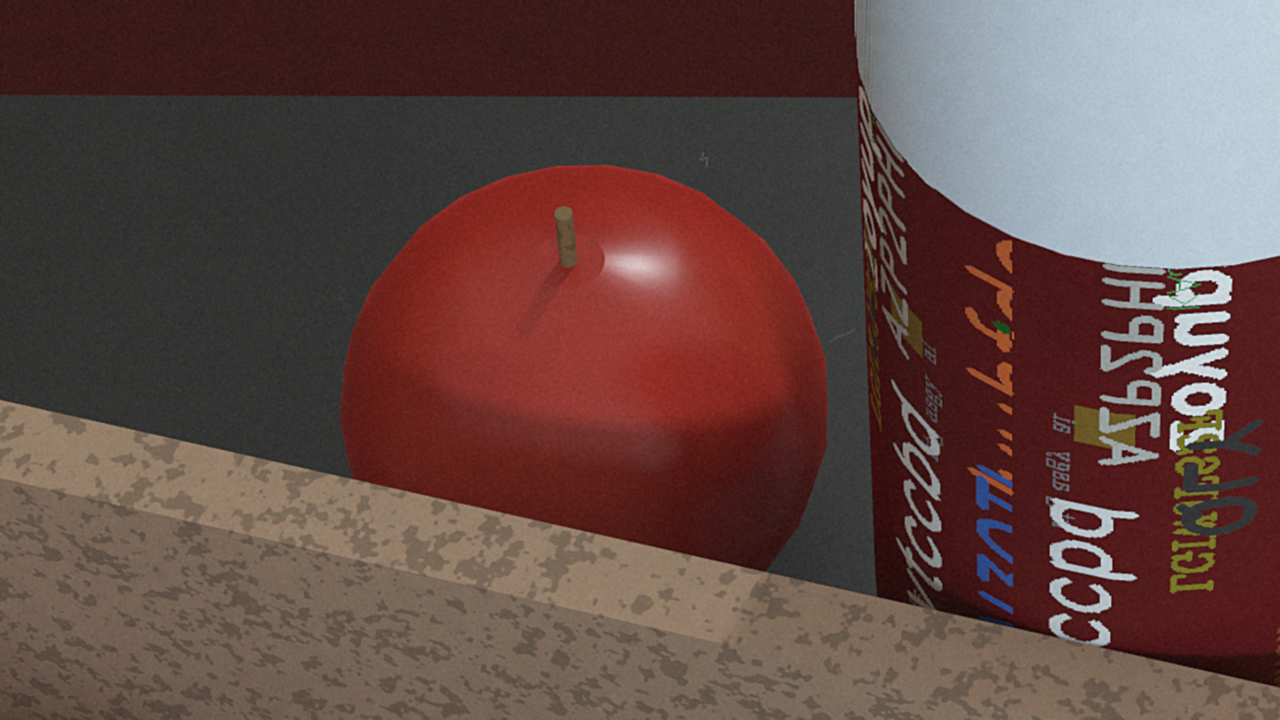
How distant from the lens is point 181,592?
648 millimetres

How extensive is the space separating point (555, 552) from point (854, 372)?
124 millimetres

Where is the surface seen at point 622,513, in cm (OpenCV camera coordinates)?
(-0.2, 2.1, 66.5)

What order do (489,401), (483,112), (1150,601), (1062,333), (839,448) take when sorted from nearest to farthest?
(1062,333), (1150,601), (489,401), (839,448), (483,112)

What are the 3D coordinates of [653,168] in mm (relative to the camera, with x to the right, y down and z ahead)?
(2, -31, 769)

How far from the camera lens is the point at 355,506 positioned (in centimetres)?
63.4

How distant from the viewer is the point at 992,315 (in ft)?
1.88

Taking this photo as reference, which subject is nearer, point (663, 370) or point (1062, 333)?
point (1062, 333)

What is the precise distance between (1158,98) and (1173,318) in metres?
0.04

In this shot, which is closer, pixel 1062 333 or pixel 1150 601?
pixel 1062 333

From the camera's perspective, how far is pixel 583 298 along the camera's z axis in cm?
66.7

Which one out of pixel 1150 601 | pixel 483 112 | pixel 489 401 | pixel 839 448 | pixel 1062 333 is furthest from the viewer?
pixel 483 112

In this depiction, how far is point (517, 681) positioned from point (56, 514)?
0.217ft

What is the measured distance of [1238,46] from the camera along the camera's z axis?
525 mm

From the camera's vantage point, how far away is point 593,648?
626 mm

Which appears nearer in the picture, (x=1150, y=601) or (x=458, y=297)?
(x=1150, y=601)

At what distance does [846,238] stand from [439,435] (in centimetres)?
11.2

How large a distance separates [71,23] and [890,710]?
591 mm

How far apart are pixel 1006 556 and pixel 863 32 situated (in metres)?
0.08

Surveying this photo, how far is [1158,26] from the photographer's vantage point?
52.4 cm

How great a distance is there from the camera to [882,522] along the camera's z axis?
638 millimetres

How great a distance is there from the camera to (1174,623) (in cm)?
60.7

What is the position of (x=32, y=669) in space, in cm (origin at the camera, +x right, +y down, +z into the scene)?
(-8.6, 4.4, 67.6)
